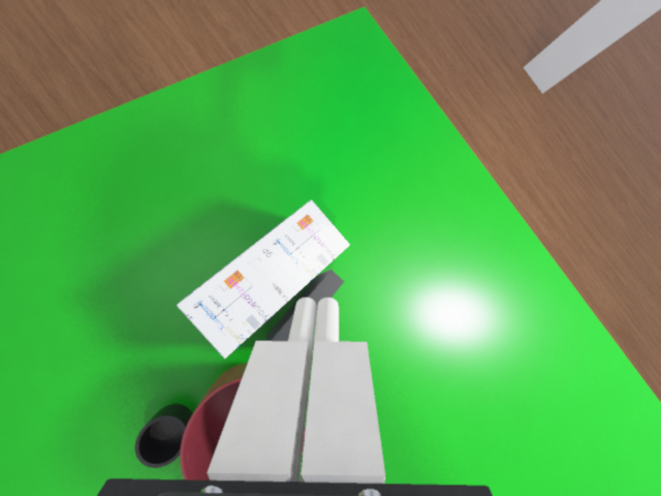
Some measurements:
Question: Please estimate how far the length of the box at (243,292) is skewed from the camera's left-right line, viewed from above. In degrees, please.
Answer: 43°

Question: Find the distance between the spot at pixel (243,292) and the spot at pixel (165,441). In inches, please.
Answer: 6.5 inches

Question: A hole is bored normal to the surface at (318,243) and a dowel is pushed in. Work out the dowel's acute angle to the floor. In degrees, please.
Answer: 90°

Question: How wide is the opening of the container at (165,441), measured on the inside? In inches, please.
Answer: 1.3 inches

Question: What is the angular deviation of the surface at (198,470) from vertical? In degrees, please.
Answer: 2°

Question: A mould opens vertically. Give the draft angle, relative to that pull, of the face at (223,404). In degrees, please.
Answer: 90°

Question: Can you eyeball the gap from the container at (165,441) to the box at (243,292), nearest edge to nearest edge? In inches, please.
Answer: 2.7 inches

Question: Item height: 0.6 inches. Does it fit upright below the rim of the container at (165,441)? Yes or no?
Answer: yes

